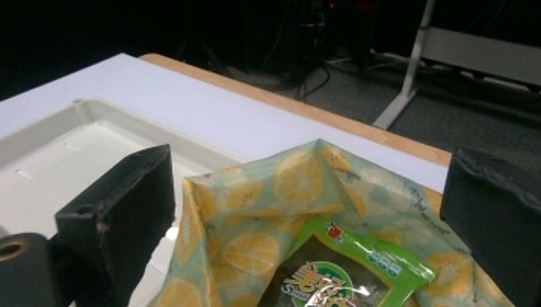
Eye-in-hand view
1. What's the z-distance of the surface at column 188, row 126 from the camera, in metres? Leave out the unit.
0.485
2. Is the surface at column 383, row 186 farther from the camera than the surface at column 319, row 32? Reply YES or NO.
NO
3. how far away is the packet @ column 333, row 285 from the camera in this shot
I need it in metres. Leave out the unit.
0.273
